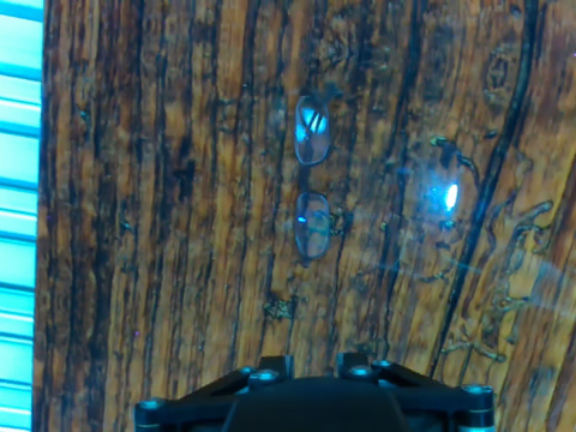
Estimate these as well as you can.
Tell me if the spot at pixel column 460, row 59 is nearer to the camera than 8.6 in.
nope
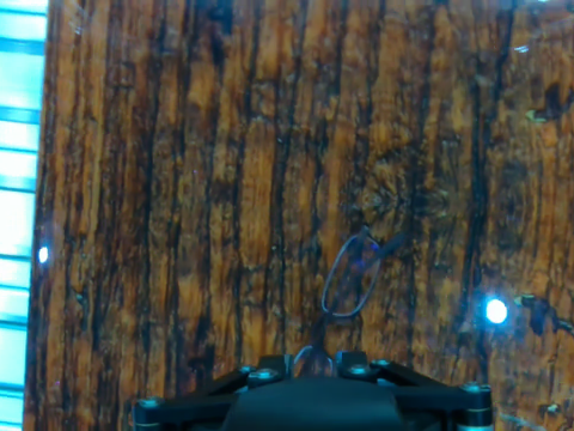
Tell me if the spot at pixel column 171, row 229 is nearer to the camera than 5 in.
nope
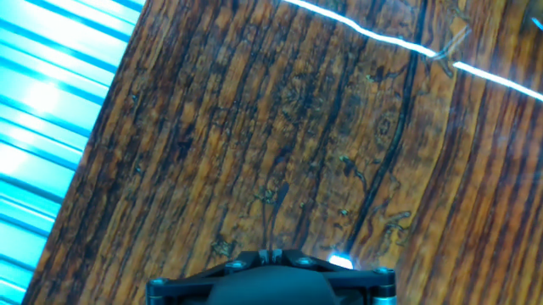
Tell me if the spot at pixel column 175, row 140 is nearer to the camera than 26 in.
yep
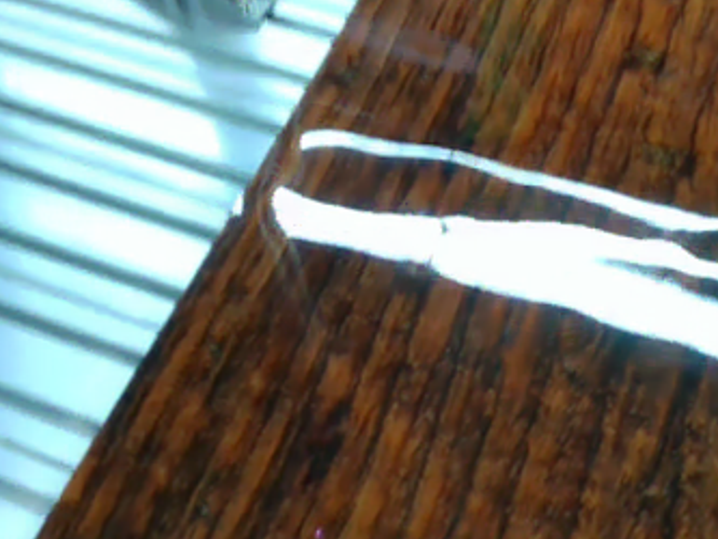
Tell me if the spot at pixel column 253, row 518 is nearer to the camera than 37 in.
yep
